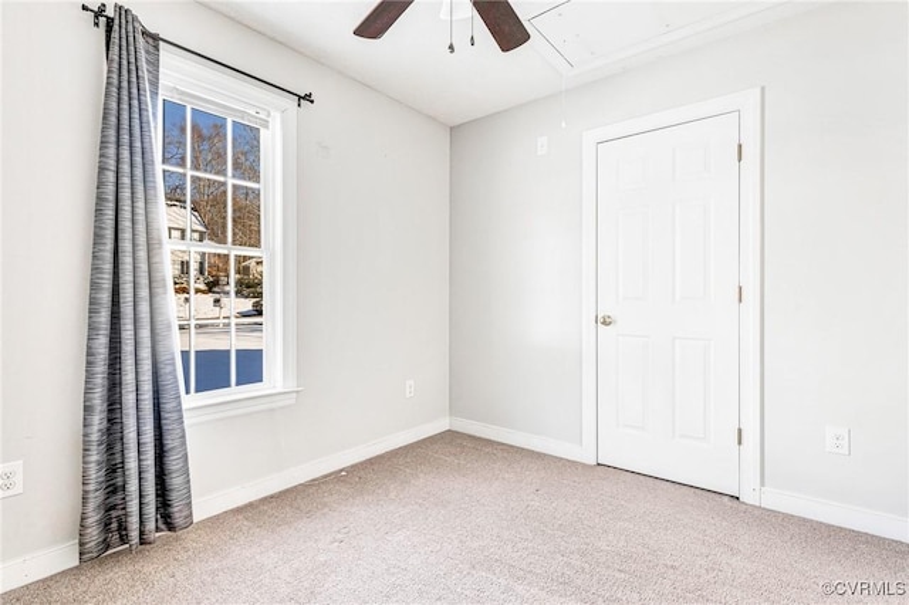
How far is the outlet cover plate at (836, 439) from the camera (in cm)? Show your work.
Opposite edges: (837, 426), (837, 454)
Real span ≈ 13.4 cm
Apparent span = 454 - 426 = 28 px
Focal length ≈ 470 px
Distance = focal length · real span / apparent span = 470 · 13.4 / 28 = 224.9 cm
